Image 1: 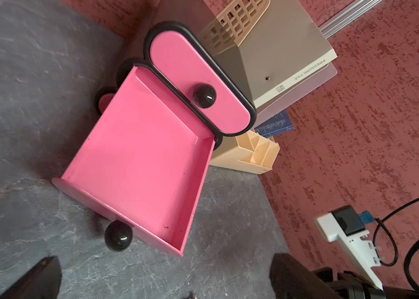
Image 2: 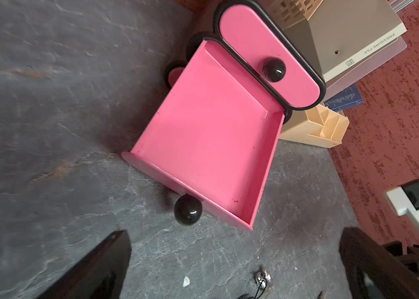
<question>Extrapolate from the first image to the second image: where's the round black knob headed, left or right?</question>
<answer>right</answer>
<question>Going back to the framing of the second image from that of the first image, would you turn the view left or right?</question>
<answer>left</answer>
